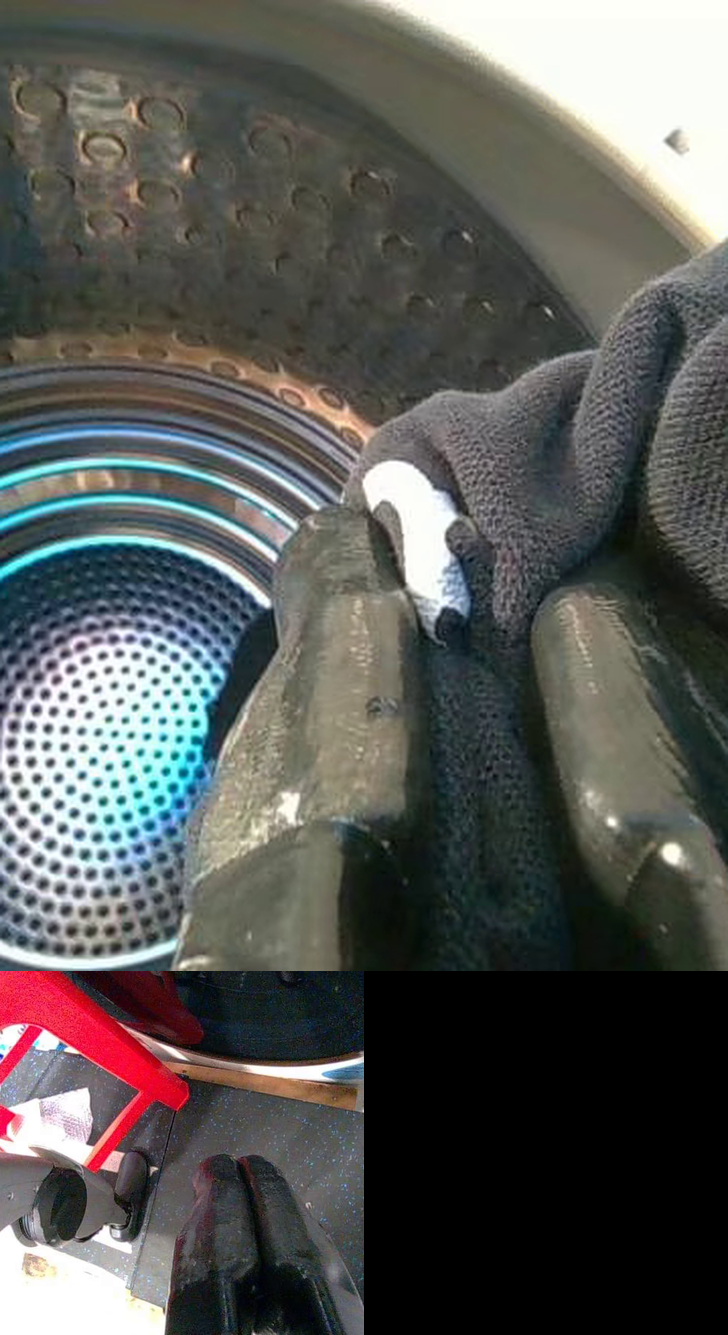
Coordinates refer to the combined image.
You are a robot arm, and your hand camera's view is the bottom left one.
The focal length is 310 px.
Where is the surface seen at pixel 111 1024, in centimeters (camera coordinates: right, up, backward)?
(-9.1, 16.7, -39.4)

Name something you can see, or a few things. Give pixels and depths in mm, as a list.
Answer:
- red stool (76, 1024): 345 mm

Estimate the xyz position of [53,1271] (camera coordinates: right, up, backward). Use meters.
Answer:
(-0.306, -0.281, -0.732)

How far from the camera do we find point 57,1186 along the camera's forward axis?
0.289m

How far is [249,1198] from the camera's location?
72mm

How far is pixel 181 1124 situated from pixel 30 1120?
362 millimetres

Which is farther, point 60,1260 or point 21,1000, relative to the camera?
point 60,1260

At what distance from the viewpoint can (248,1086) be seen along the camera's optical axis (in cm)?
66.6

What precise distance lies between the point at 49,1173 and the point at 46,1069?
1.713ft

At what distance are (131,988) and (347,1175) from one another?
489 mm

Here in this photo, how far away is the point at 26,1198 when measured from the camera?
256 mm

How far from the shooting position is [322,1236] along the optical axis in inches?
2.39

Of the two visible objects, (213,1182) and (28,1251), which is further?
(28,1251)

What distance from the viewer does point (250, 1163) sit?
0.082 meters

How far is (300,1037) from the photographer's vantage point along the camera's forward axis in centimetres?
49.7

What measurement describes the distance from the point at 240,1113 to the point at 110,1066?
29.4 cm

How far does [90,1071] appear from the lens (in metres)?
0.697

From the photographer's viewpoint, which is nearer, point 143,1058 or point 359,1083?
point 143,1058
